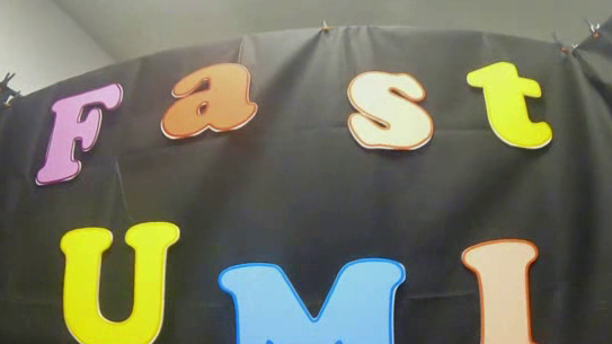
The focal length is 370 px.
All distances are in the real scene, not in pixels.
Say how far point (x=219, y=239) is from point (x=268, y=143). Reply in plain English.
That's roughly 23.6 cm.
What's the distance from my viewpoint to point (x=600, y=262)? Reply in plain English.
I'd estimate 52.9 cm.
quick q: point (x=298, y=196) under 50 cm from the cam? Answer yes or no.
No
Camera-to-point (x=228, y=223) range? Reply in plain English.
Estimated at 66.3 cm.
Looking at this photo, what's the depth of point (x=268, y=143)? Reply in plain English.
Approximately 72.3 cm.
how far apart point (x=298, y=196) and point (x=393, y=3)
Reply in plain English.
I'd say 155.2 cm.
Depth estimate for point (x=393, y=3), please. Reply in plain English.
The depth is 167.3 cm.
